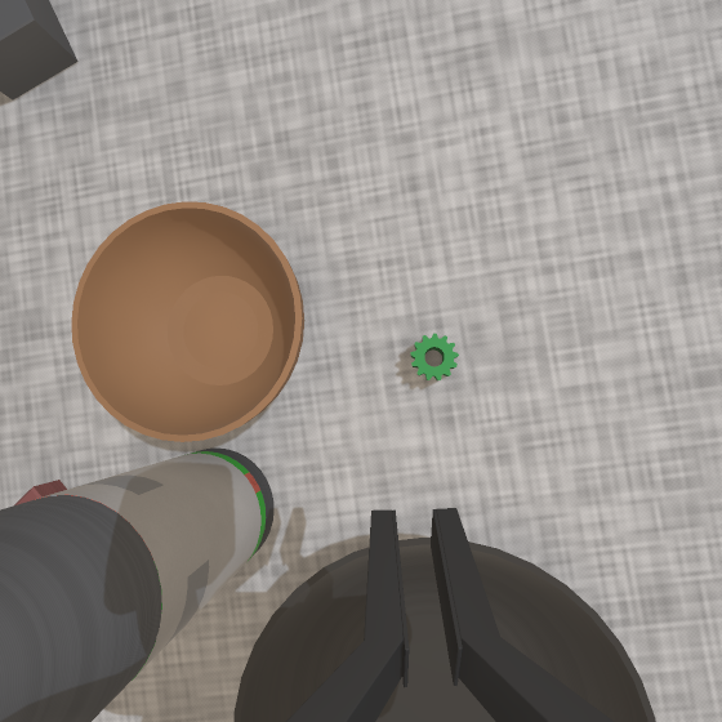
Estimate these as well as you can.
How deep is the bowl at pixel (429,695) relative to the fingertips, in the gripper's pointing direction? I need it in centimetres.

6.5

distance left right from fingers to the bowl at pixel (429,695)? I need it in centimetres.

right: 2.5

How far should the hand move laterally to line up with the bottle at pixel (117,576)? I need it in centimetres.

left: 7.5

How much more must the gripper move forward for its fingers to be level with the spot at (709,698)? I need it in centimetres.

5.7

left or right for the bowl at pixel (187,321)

left

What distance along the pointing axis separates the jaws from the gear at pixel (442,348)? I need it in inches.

5.6

